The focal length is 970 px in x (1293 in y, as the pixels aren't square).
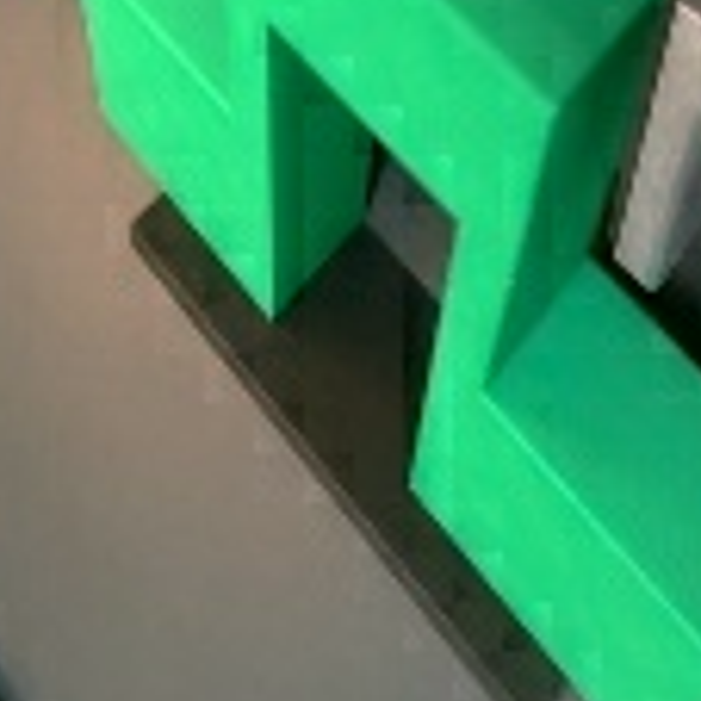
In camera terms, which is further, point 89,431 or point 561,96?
point 89,431

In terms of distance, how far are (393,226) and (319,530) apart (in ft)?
0.213

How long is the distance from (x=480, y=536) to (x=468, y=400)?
3.0 cm

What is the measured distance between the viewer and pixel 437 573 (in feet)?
0.643

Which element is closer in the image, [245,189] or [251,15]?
[251,15]

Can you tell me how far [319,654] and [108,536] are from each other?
73mm

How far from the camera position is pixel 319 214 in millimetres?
206

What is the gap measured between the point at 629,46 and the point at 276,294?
0.102 metres

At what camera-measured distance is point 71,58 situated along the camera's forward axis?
0.277m

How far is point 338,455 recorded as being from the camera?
0.670ft

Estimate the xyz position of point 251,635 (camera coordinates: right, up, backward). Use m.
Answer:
(-0.026, -0.057, -0.268)

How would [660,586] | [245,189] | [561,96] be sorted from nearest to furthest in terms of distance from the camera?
[561,96]
[660,586]
[245,189]

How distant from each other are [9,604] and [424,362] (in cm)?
17.0

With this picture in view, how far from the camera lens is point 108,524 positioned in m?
0.290

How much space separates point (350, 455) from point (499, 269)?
0.242 feet

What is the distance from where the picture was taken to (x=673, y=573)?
0.151 meters

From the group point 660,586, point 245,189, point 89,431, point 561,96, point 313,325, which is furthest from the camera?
point 89,431

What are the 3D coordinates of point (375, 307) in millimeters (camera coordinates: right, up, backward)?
(6, 8, -219)

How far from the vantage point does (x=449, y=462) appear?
0.596ft

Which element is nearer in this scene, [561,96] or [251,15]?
[561,96]

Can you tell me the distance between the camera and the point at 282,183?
185 millimetres

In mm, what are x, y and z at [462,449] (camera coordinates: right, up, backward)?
(20, -13, -175)

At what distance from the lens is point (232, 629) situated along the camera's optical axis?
27.1 centimetres
